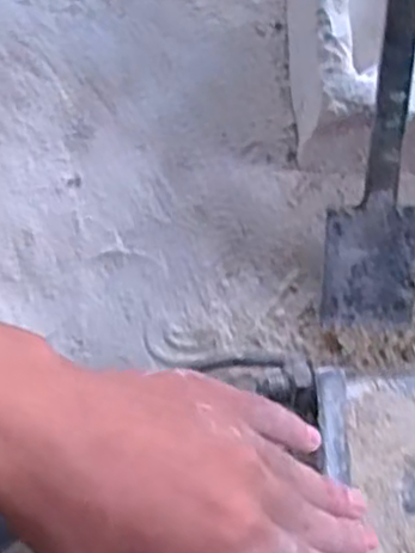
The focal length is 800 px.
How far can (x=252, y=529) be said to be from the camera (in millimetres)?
288

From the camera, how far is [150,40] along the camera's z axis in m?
0.577

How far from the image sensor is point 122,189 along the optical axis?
0.547 metres

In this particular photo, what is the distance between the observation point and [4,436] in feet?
0.894

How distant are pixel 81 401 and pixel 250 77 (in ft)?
1.154

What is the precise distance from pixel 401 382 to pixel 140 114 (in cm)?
26.8

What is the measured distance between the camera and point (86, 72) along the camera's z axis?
1.863ft

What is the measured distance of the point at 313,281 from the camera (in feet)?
1.819

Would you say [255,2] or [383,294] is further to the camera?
[255,2]

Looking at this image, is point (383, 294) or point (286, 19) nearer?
point (383, 294)

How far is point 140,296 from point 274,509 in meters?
0.252

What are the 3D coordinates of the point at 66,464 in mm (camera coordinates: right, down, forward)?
(-46, 61, 275)

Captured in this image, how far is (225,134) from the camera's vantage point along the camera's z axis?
0.562 m

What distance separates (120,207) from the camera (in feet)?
1.789

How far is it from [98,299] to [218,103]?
16.3cm

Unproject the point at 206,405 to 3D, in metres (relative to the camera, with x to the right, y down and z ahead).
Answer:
(0.000, 0.049, 0.312)

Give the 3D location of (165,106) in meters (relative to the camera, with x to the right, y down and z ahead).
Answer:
(-0.030, -0.121, 0.563)

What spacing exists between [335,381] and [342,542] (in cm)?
8.6

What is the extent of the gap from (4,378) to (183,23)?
381 millimetres

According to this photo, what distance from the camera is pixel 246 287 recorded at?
1.814 ft
